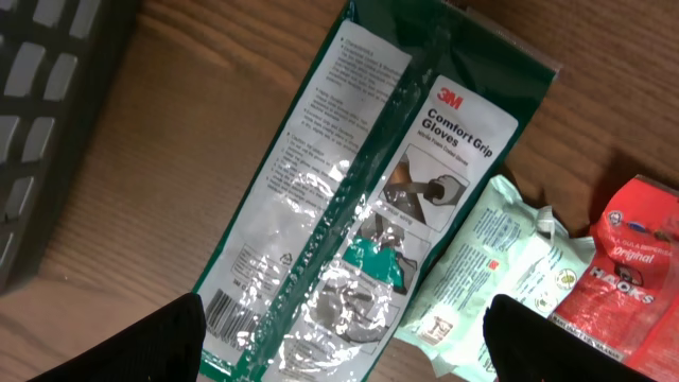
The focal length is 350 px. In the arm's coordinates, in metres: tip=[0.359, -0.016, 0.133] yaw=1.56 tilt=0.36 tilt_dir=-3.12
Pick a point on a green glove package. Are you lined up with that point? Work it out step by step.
Green glove package: pixel (422, 90)
Spot straight below the gripper: (342, 224)
Offset right in the picture ≈ 0.048 m
Offset up in the picture ≈ 0.085 m
Picture right, in the arm's axes = (cos(yaw), sin(yaw)) = (cos(1.56), sin(1.56)) = (0.011, 1.000)
Picture up, in the arm's axes = (-sin(yaw), cos(yaw)) = (-1.000, 0.011)
Move = offset right × picture right + offset up × picture up = 0.048 × (0.011, 1.000) + 0.085 × (-1.000, 0.011) = (-0.084, 0.049) m
Goal = tip + move = (0.359, -0.016) + (-0.084, 0.049) = (0.275, 0.033) m
Distance to move = √((-0.084)² + 0.049²) = 0.097 m
Lined up (within 0.02 m)? 0.097 ≥ 0.02, so no
